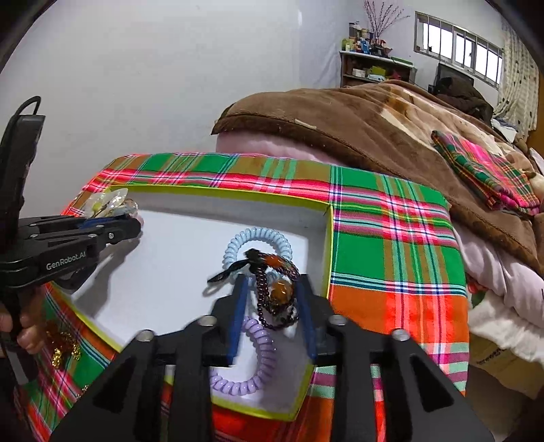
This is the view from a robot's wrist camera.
### I need the actual distance from the spot at 380,293 to the spot at 205,253, not the on-screen one.
14.7cm

### Which of these is closer to the viewer: the spot at 215,242 or the spot at 380,293?
the spot at 380,293

### Determine the distance from the spot at 377,356 to the spot at 427,280.
11.7cm

### The spot at 285,66: more than 200cm from the lens or not? Yes or no?
no

### How far is it from the spot at 215,242 over to the spot at 206,349?
12.2cm

### what is distance of the spot at 427,280 to the camera
13.6cm

